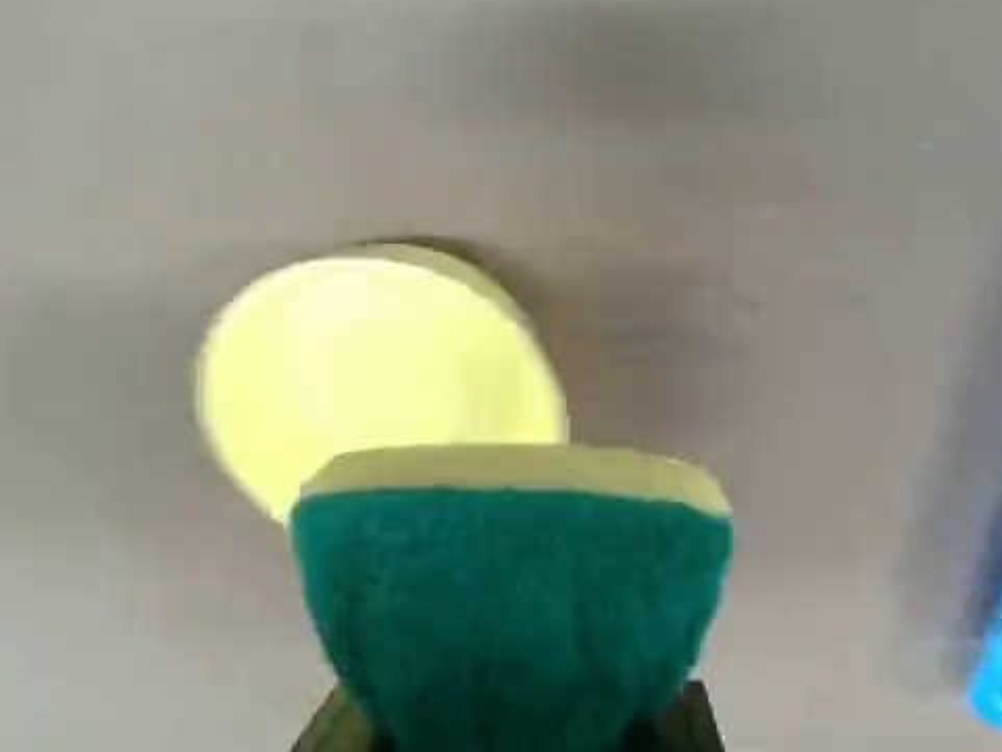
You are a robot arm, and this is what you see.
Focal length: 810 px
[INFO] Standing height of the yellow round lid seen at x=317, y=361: 4 cm
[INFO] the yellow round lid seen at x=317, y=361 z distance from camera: 29 cm
